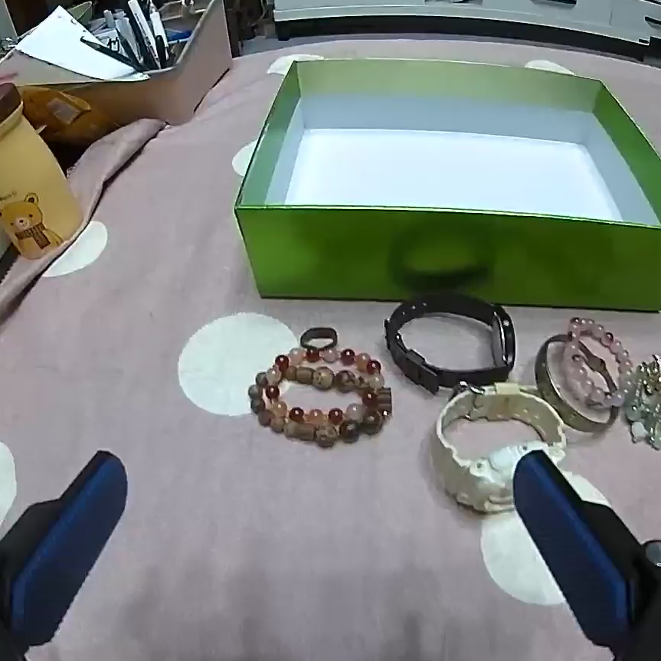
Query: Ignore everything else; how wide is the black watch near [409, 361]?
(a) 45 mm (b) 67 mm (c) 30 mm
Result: b
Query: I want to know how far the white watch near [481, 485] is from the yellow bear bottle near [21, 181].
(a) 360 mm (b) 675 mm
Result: a
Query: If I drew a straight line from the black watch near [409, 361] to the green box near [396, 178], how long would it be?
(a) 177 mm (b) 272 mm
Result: a
